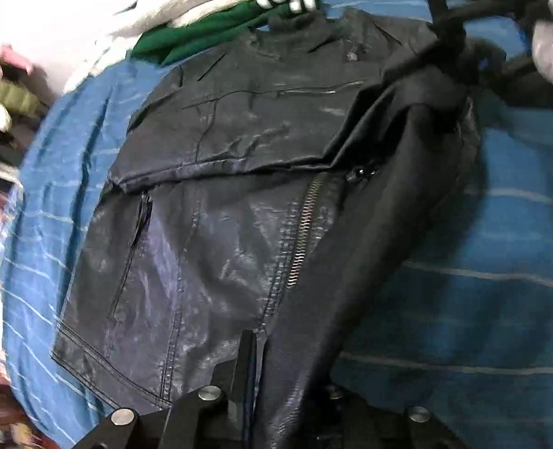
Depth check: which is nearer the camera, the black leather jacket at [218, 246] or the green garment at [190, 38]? Of the two, the black leather jacket at [218, 246] and the green garment at [190, 38], the one nearest the camera is the black leather jacket.
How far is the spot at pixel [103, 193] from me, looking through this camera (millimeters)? In camera coordinates, the spot at pixel [103, 193] has a depth of 339 millimeters.
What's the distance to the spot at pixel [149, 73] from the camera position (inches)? The spot at pixel [149, 73] lies at roughly 17.2 inches from the camera.
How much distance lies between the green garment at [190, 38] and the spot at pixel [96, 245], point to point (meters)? The actual distance between the green garment at [190, 38] and the spot at pixel [96, 245] is close to 0.355 meters.
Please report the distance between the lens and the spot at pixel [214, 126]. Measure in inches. The distance between the lens and the spot at pixel [214, 126] is 11.7 inches.
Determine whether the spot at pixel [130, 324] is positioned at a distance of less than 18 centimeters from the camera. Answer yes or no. no
